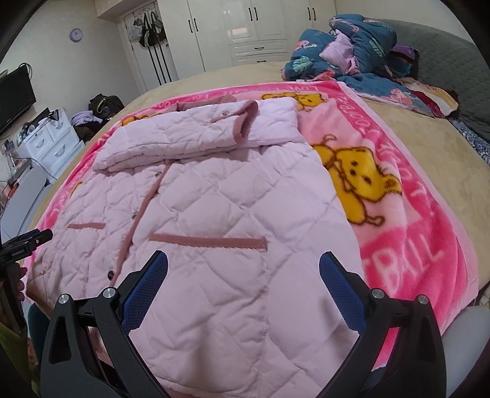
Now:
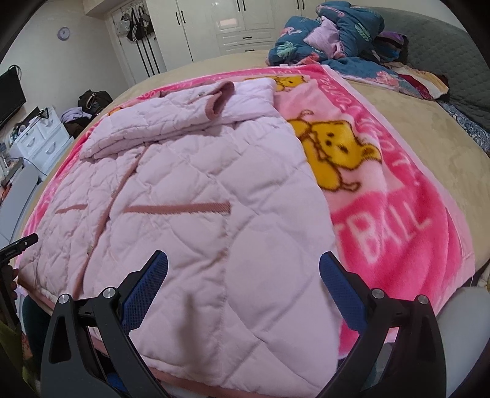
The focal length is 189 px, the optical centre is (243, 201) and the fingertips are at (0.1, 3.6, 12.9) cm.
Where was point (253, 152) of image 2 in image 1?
[285, 184]
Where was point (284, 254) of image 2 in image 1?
[321, 292]
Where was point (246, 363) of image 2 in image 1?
[284, 387]
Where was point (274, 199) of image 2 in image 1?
[310, 237]
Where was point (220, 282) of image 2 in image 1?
[261, 318]
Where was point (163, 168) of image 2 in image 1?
[192, 194]
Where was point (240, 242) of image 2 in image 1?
[279, 280]
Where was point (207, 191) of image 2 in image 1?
[241, 224]
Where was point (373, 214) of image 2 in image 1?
[396, 250]
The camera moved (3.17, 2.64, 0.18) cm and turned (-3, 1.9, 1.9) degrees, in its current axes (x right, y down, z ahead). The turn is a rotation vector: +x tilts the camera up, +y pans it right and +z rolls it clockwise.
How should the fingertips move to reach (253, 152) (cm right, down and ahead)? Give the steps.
Match in image 1: (285, 184)
Lens distortion: small
With the camera's turn undone = (285, 184) rotated by (3, -1.9, -1.9) degrees = (278, 173)
Parallax in x = 278 - 253 = 25 px
Pixels from centre = 278 - 243 = 35 px
Depth = (focal length * move right - pixels from centre * move ahead) / parallax = (189 * 3.17 - 35 * 0.18) / 25 = (599.13 - 6.3) / 25 = 592.83 / 25 = 23.7 cm
Right of the camera = (x - centre x) * depth / focal length = (253 - 243) * 23.7 / 189 = 1.3 cm
Down from the camera = (y - centre y) * depth / focal length = (152 - 201) * 23.7 / 189 = -6.1 cm
From the fingertips = (right, down, depth) - fingertips = (1.3, -6.1, 23.7) - (0.1, 3.6, 12.9) = (1.2, -9.7, 10.8) cm
Between the fingers? no
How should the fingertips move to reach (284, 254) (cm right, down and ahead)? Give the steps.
Match in image 1: (321, 292)
Lens distortion: too large to triangulate
Estimated depth: about 13.8 cm
Right of the camera: about 3.1 cm
Down from the camera: about 4.1 cm
From the fingertips = (right, down, depth) - fingertips = (3.1, 4.1, 13.8) - (0.1, 3.6, 12.9) = (3.0, 0.5, 0.9) cm
Between the fingers? maybe
